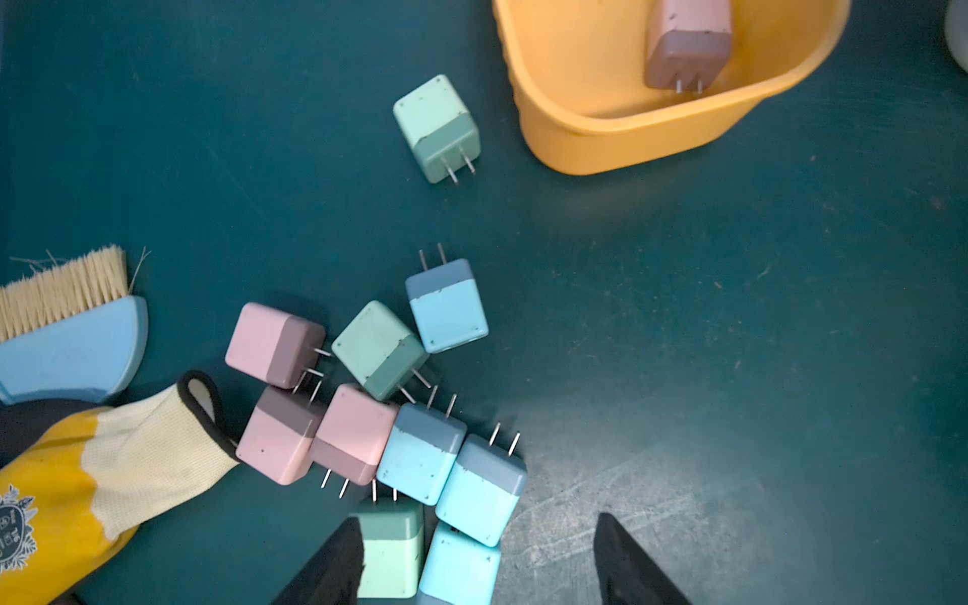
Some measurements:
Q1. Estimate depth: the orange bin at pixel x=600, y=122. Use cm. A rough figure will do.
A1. Relative to the camera, the orange bin at pixel x=600, y=122 sits at a depth of 16 cm.

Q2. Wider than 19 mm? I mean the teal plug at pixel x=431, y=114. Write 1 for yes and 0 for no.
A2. 1

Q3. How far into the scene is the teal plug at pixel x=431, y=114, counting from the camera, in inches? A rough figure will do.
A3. Seen from the camera, the teal plug at pixel x=431, y=114 lies at a depth of 8 in.

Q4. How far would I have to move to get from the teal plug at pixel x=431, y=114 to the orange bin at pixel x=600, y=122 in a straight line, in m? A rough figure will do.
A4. The 3D distance between the teal plug at pixel x=431, y=114 and the orange bin at pixel x=600, y=122 comes to 0.11 m.

